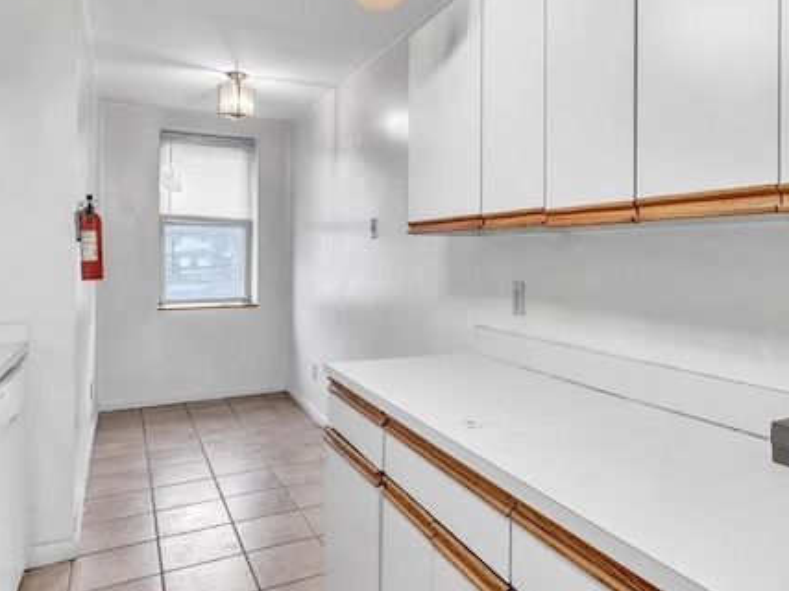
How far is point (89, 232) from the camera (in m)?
2.72
